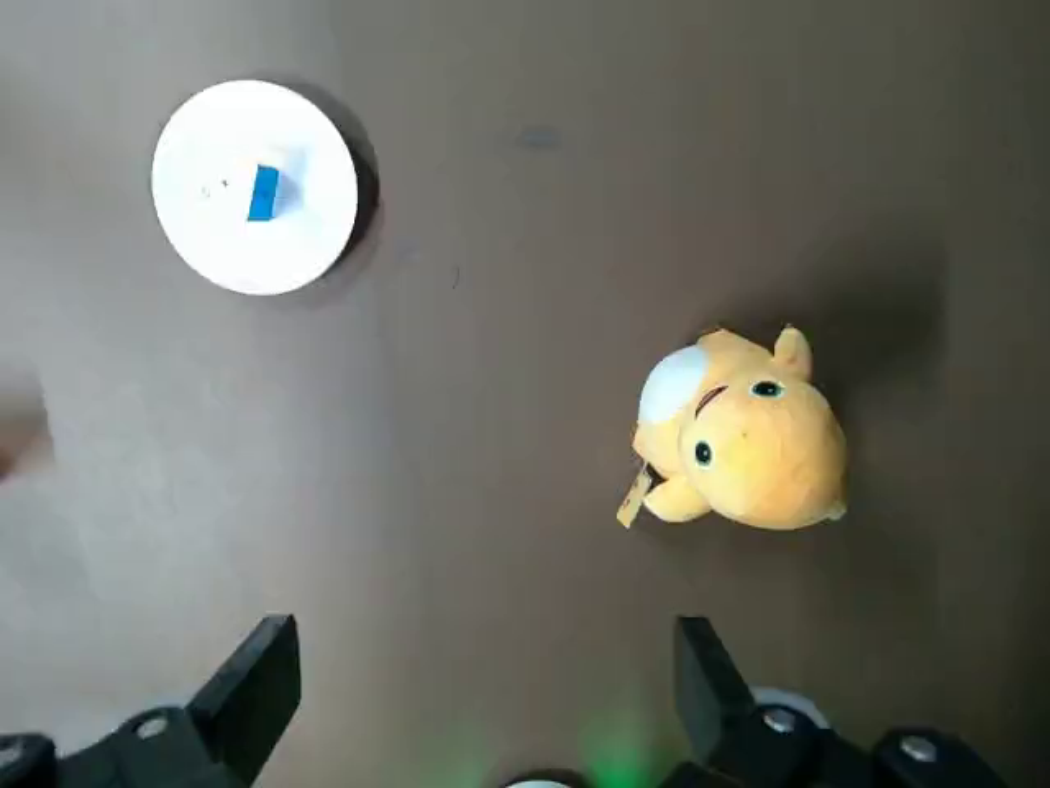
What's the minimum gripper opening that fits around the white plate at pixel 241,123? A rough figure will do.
Approx. 19 centimetres.
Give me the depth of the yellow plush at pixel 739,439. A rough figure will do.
Approx. 41 centimetres.
